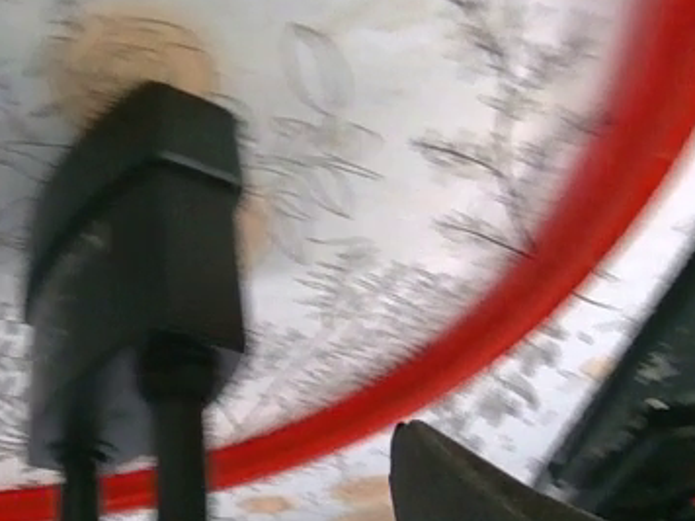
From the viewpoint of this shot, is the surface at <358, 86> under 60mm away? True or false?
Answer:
false
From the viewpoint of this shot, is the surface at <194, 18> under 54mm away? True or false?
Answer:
false
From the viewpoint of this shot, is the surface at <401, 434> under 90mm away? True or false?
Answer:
false
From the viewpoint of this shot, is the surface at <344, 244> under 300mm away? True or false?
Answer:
true
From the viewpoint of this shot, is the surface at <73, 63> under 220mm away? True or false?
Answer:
true
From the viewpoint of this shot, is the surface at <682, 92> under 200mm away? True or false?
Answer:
true
